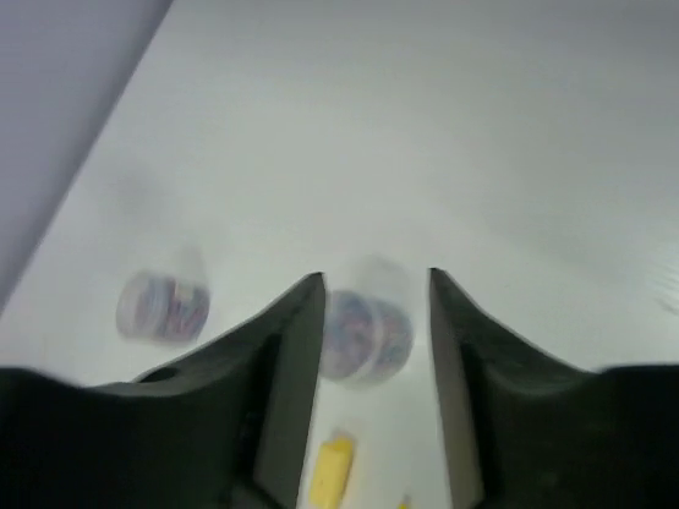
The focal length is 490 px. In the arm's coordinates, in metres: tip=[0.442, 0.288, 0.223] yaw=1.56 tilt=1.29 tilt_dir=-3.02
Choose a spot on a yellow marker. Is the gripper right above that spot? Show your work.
Yellow marker: pixel (335, 454)
Going straight down, the gripper lands at: (515, 350)
Gap right in the picture ≈ -0.129 m
Gap up in the picture ≈ -0.063 m
Picture right, in the arm's axes = (cos(yaw), sin(yaw)) = (cos(1.56), sin(1.56)) = (0.011, 1.000)
Picture up, in the arm's axes = (-sin(yaw), cos(yaw)) = (-1.000, 0.011)
Move = gap right × picture right + gap up × picture up = -0.129 × (0.011, 1.000) + (-0.063) × (-1.000, 0.011) = (0.062, -0.130) m
New position = tip + move = (0.442, 0.288) + (0.062, -0.130) = (0.504, 0.158) m
Length of the move = √(0.062² + (-0.130)²) = 0.144 m
Lined up (within 0.02 m)? 0.144 ≥ 0.02, so no
